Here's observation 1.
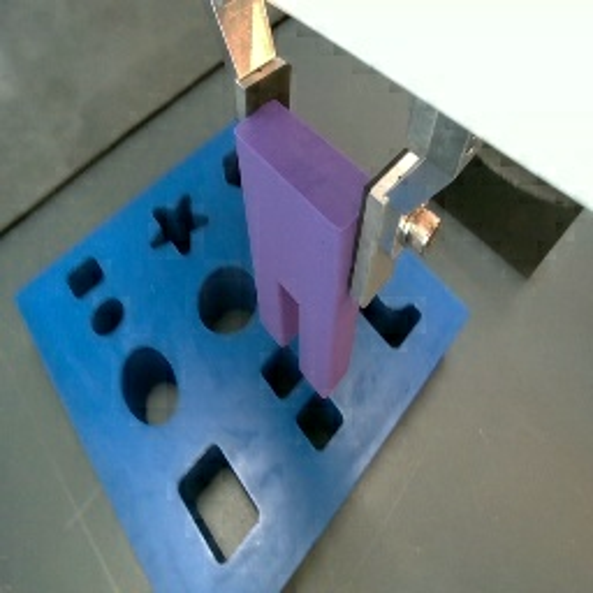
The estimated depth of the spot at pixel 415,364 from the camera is 236 mm.
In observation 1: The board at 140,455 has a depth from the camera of 213 mm.
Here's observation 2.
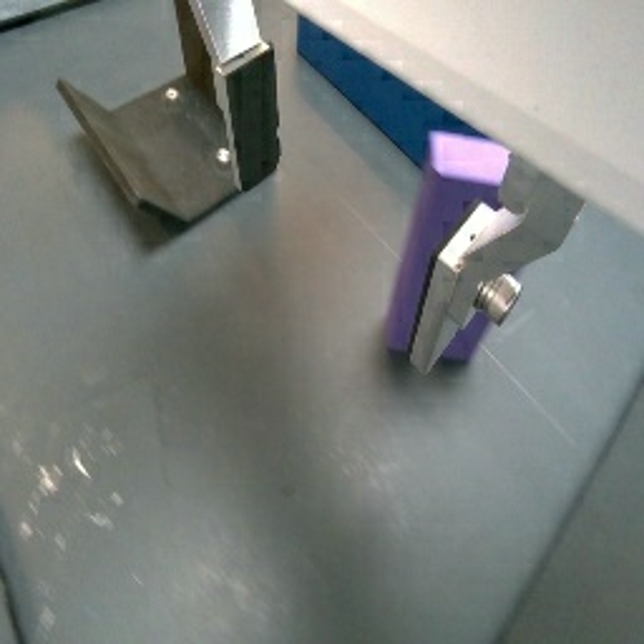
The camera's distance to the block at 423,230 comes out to 175 mm.
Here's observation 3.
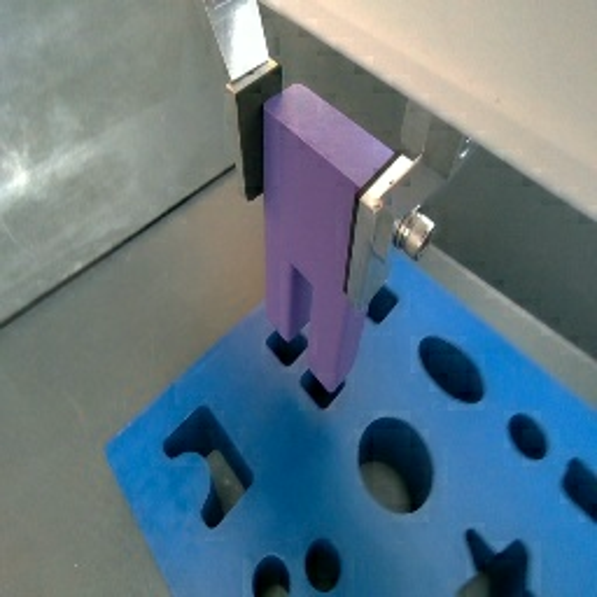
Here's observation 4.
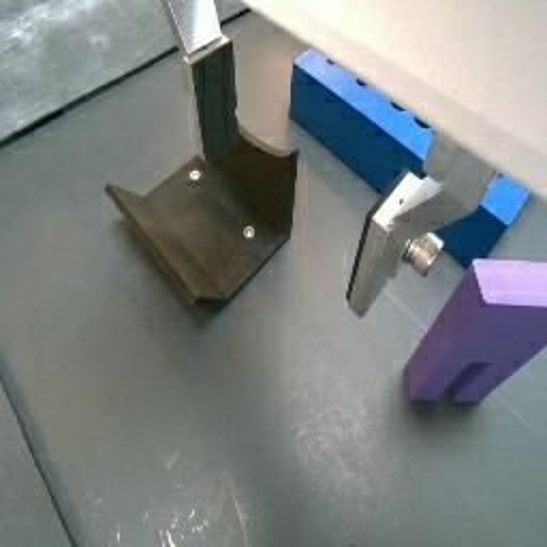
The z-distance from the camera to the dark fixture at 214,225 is 297 mm.
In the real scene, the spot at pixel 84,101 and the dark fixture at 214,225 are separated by 224 mm, point to point.
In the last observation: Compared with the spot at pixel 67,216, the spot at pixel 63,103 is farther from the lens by 65 mm.
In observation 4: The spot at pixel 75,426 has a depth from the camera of 225 mm.
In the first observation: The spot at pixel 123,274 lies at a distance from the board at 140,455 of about 101 mm.
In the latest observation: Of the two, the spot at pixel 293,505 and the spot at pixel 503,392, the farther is the spot at pixel 503,392.
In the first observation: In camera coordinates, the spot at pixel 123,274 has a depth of 262 mm.
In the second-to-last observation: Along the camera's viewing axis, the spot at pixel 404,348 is 246 mm out.
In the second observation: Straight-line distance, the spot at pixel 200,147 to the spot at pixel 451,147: 202 mm.
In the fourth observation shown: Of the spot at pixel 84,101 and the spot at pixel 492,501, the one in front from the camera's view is the spot at pixel 492,501.
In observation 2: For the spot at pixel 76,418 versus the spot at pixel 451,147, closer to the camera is the spot at pixel 451,147.
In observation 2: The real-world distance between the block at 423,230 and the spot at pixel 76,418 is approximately 191 mm.
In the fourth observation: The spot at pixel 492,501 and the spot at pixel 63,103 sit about 479 mm from each other.
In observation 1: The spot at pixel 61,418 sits 271 mm from the camera.
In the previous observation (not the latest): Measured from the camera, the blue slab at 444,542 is 186 mm away.
